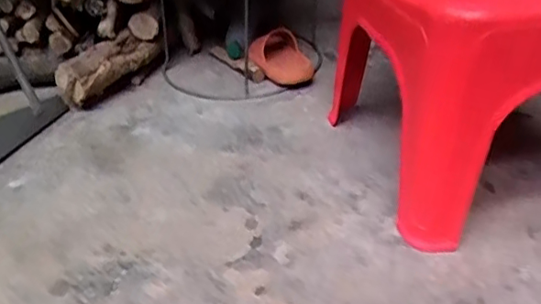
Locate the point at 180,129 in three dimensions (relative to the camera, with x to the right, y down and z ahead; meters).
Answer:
(-0.179, -0.044, 1.143)

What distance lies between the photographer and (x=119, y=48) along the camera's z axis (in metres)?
1.272

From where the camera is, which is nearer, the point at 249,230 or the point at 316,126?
the point at 249,230

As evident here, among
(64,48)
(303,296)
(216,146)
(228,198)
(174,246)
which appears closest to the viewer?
(303,296)

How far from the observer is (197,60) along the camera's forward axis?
1363 millimetres

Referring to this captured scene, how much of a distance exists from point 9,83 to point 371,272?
913mm

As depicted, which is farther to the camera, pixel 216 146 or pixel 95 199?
pixel 216 146

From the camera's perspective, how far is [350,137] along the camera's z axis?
110.4 centimetres

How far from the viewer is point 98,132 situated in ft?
3.711

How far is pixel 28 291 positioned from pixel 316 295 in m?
0.385

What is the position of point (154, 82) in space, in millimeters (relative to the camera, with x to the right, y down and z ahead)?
(-264, -158, 1315)

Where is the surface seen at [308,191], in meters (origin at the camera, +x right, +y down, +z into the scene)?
(0.063, 0.066, 0.953)

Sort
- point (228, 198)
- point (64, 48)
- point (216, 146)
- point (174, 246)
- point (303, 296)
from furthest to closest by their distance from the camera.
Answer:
1. point (64, 48)
2. point (216, 146)
3. point (228, 198)
4. point (174, 246)
5. point (303, 296)

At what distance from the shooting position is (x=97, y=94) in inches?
49.46

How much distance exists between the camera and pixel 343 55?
101.6 centimetres

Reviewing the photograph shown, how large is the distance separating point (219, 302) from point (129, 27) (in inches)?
29.59

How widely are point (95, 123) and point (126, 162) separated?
17.3 cm

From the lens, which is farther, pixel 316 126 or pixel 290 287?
pixel 316 126

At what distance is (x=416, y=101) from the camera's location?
84.0 centimetres

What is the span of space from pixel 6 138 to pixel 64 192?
0.622 ft

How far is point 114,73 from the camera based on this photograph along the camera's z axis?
4.053 feet

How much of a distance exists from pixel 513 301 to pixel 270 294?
30.8 cm

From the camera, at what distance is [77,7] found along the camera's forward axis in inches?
48.25
